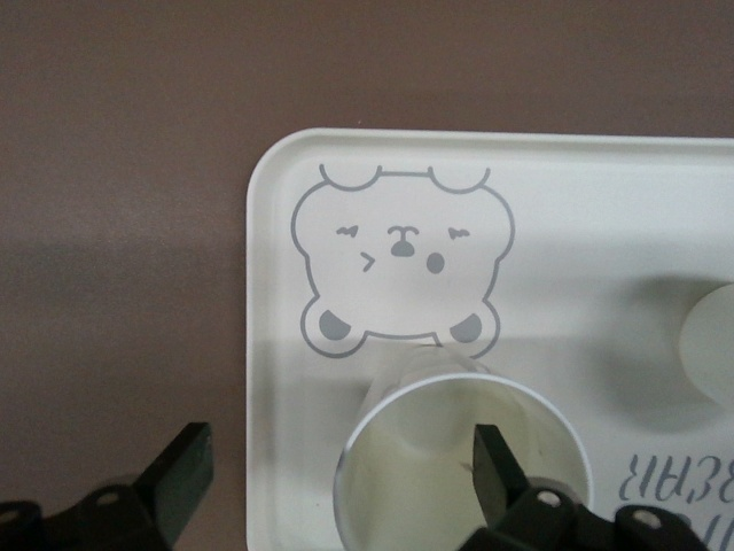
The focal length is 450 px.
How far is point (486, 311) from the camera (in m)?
0.210
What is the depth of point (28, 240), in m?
0.214
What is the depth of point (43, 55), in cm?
20.8
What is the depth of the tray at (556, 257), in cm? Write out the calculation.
True size ≈ 20.3 cm
Opposite edges: (247, 340), (676, 340)
Size in the image = 676 − 247 = 429 px
Depth = focal length × true size / size in the image = 450 × 20.3 / 429 = 21.3 cm
